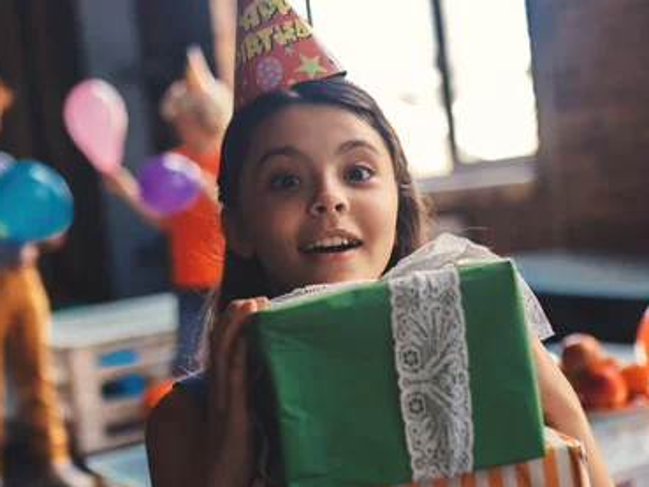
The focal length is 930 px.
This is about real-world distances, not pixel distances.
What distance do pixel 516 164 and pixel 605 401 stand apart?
9.88 ft

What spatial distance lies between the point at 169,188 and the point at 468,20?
7.35 ft

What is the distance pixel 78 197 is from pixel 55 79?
0.84 m

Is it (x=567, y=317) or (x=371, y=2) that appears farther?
(x=371, y=2)

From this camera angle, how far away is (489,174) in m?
4.43

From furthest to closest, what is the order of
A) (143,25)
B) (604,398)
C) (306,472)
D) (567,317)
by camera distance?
(143,25)
(567,317)
(604,398)
(306,472)

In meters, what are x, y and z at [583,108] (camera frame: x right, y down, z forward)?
(1.03, -0.54, 3.74)

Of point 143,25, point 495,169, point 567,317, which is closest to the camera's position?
point 567,317

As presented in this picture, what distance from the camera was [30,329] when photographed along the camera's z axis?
9.72 feet

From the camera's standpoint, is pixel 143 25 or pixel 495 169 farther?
pixel 143 25

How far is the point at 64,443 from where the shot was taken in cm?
309

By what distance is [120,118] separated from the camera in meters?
2.93

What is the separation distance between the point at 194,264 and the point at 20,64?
4900 mm

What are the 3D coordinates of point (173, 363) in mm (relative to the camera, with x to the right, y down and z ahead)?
(-535, 423, 3272)

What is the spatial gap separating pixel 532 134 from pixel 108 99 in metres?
2.09

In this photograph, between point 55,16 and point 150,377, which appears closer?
point 150,377

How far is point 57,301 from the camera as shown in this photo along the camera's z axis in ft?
22.7

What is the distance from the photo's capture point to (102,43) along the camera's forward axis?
592 cm

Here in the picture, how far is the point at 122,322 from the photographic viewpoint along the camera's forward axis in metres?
3.50

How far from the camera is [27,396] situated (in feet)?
9.88

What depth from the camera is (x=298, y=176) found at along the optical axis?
825mm

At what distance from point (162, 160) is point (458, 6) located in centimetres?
221

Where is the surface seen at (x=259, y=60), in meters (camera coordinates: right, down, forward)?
(-0.06, -0.17, 0.86)
